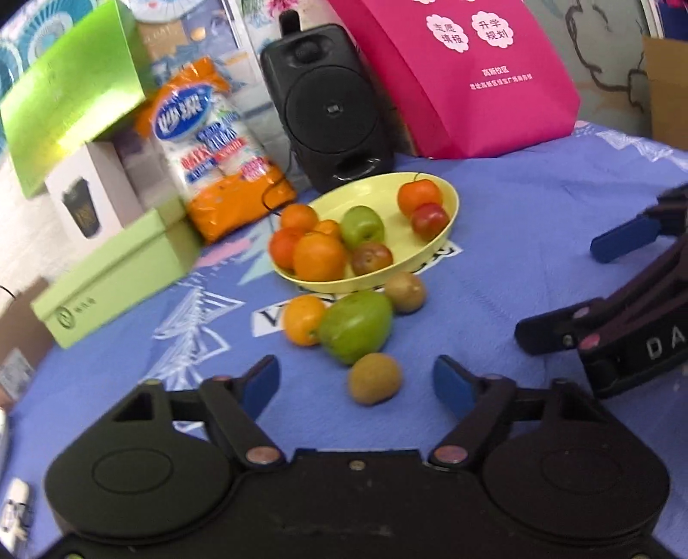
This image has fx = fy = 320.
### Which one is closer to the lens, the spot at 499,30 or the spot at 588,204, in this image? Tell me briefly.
The spot at 588,204 sits closer.

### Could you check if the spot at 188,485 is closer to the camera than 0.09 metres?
yes

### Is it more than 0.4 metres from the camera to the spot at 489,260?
no

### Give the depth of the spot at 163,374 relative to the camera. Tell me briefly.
It's 0.230 metres away.

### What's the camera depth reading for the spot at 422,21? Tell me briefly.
About 0.328 metres.

